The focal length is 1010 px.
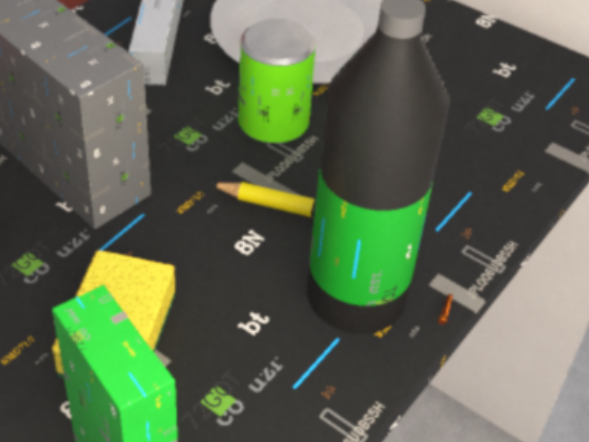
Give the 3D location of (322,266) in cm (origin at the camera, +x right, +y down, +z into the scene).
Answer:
(2.3, 3.8, 85.2)

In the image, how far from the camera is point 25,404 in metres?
0.818

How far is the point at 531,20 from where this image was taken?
134.2 cm

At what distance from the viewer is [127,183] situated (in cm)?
94.7

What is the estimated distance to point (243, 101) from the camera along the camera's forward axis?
3.354ft

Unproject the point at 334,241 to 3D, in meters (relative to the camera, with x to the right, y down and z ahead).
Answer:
(0.032, 0.016, 0.818)

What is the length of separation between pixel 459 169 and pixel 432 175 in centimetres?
26.3

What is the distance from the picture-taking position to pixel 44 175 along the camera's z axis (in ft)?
3.202

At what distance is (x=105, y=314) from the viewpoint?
67.0cm

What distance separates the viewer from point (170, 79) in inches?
43.56

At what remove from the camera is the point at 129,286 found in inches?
33.74

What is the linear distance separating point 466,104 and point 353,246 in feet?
1.169

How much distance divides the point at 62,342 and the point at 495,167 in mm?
523
